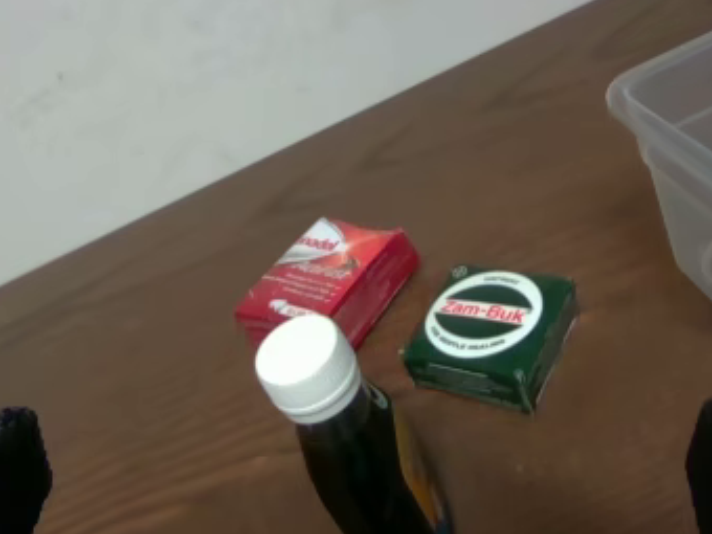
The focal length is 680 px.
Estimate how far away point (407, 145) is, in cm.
54.9
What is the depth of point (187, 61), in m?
0.60
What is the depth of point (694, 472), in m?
0.10
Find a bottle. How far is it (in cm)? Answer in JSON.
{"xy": [371, 476], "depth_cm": 22.1}
